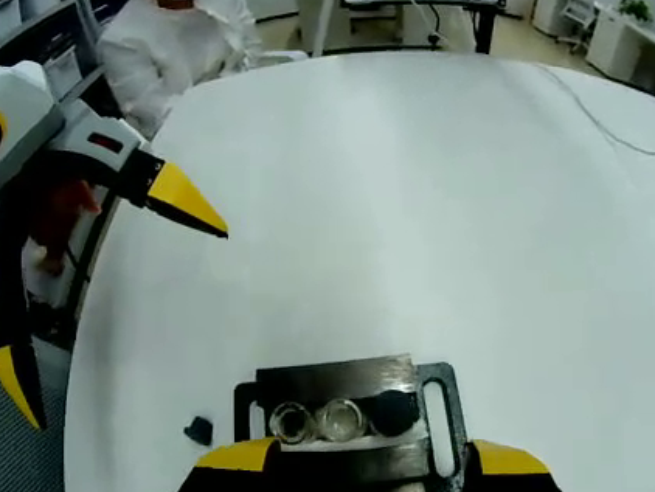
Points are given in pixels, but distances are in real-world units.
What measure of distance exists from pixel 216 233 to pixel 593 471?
0.884 ft

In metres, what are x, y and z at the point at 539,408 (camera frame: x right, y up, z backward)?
(0.131, -0.099, -0.155)

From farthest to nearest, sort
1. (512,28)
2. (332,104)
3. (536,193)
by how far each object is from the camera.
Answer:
(512,28)
(332,104)
(536,193)

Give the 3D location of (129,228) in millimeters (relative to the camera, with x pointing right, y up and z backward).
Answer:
(-210, 24, -305)

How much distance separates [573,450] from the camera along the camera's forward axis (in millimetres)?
132

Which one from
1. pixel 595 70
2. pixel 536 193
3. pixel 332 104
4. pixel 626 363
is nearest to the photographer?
pixel 626 363

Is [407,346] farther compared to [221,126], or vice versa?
[221,126]

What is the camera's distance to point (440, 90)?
38.5 cm

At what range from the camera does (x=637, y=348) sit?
0.522 feet

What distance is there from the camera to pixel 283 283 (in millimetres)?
237

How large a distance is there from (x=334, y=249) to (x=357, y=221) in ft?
0.106

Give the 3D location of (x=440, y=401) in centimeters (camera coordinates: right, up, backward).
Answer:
(6.5, -9.0, -16.9)

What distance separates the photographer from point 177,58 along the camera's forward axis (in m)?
0.659

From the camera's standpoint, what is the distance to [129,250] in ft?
0.937

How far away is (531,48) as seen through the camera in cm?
232.9

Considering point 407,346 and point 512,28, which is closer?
point 407,346

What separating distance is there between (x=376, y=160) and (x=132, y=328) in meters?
0.263

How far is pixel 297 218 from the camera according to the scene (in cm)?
27.3

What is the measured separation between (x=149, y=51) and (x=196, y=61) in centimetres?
13.6

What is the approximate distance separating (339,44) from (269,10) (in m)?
1.828

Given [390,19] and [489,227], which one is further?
[390,19]

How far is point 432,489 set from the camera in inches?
4.94

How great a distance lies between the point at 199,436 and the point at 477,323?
0.194 metres
